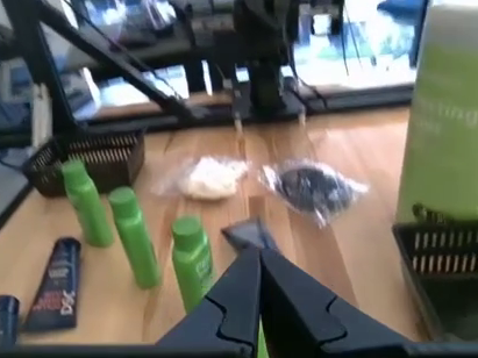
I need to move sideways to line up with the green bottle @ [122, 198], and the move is 10.0 cm to the left.
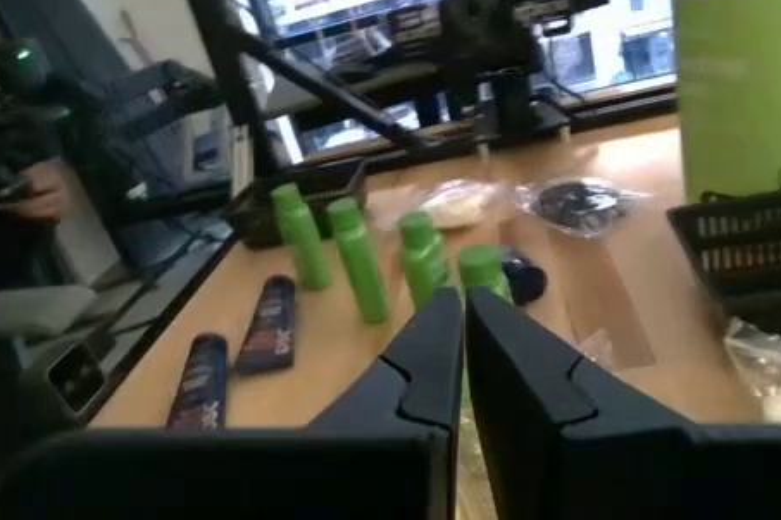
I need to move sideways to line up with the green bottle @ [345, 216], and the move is 6.4 cm to the left.
